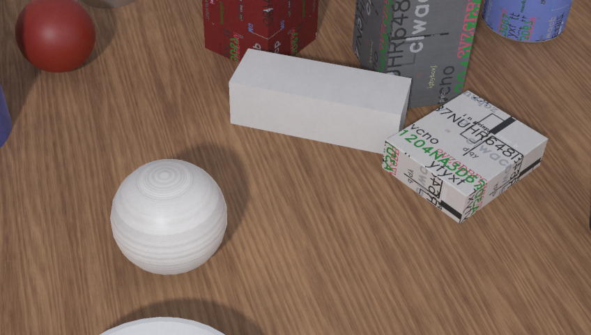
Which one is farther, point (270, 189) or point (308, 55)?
point (308, 55)

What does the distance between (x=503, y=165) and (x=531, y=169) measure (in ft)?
0.146

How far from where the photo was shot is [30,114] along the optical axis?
610 millimetres

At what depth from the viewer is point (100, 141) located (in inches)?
23.23

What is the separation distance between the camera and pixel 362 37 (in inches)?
25.69

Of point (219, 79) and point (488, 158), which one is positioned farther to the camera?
point (219, 79)

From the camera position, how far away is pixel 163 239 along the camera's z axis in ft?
1.487

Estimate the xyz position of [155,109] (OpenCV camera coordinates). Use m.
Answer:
(-0.110, -0.046, 0.619)

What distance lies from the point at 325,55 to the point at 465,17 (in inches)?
5.57

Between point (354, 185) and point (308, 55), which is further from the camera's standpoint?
point (308, 55)

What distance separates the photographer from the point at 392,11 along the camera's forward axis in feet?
1.855

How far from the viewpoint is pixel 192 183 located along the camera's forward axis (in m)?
0.464

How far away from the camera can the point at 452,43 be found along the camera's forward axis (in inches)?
23.30

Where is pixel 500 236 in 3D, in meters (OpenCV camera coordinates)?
(0.137, 0.046, 0.530)

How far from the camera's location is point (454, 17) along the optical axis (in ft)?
1.890

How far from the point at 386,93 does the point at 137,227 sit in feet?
0.713

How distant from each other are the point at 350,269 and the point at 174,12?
0.333 metres
